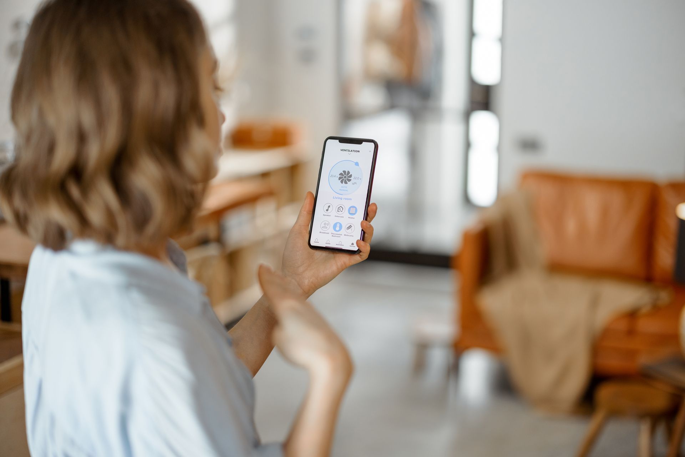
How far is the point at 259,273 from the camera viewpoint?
675mm

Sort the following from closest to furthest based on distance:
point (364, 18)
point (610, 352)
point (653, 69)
point (610, 352)
point (653, 69)
point (364, 18)

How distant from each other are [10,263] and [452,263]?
134 inches

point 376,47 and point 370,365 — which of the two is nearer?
point 370,365

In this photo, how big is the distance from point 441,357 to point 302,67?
222cm

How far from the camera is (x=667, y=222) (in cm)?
302

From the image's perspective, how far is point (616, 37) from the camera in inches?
140

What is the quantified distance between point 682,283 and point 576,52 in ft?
5.71

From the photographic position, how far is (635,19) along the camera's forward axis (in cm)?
348

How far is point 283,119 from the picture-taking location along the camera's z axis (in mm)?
4395

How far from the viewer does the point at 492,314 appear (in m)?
2.71

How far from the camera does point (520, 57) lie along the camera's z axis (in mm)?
3816

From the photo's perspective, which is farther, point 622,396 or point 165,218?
point 622,396

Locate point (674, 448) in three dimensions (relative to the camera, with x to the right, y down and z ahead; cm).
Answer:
(101, 67, 205)

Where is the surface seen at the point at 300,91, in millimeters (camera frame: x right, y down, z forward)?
(-277, -902, 4457)

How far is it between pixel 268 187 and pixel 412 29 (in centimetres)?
137

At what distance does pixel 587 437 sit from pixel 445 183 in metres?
2.30

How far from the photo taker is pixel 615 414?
2092mm

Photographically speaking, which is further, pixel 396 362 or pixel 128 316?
pixel 396 362

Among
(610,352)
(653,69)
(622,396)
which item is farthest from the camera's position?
(653,69)

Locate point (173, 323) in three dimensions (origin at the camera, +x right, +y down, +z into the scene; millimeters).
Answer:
(-134, 75, 537)

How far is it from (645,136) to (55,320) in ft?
12.0

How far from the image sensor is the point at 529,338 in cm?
266
